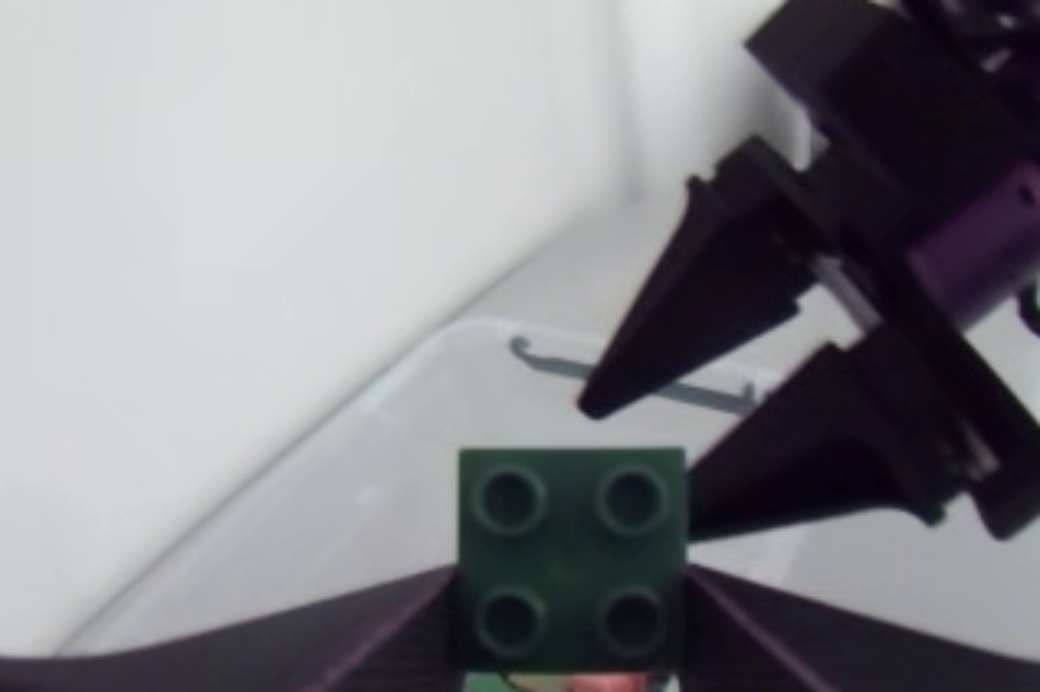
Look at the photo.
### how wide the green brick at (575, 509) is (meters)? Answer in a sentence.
From the image, the width of the green brick at (575, 509) is estimated at 0.030 meters.

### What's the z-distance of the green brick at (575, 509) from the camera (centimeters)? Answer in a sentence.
The z-distance from the camera to the green brick at (575, 509) is 9.8 centimeters.

